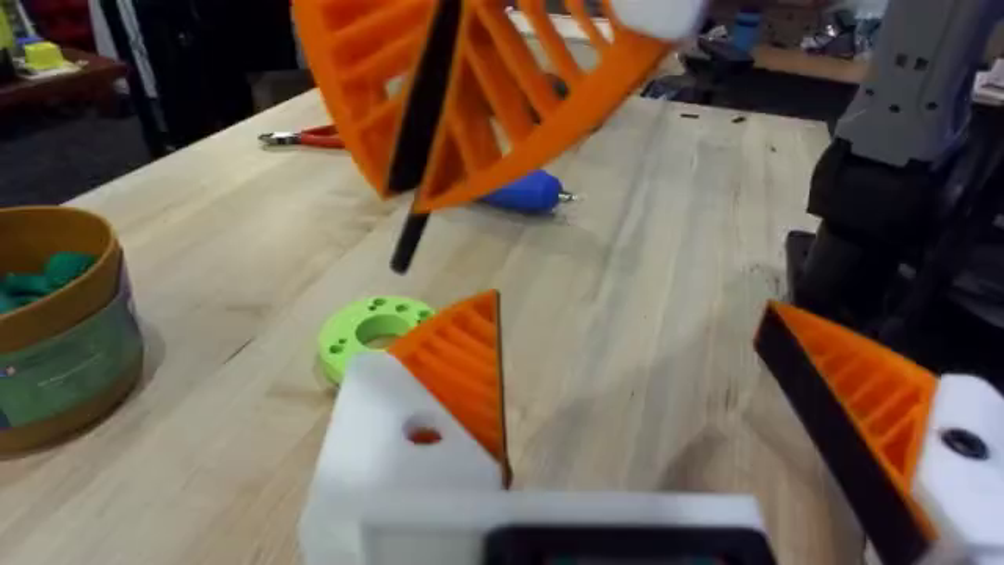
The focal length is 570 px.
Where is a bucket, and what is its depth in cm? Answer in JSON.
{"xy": [57, 339], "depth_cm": 30.8}
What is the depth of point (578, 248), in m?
0.539
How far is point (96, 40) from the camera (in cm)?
321.4
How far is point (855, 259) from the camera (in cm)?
41.8
